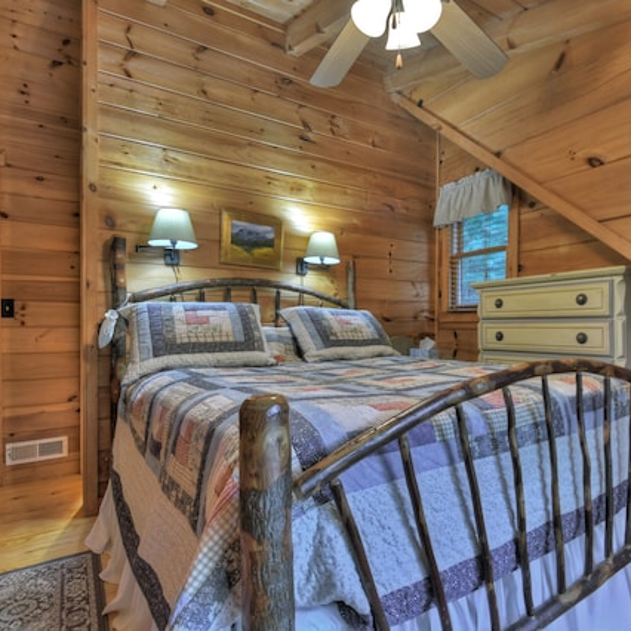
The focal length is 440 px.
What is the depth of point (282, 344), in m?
2.506
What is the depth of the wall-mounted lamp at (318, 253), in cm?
299.0
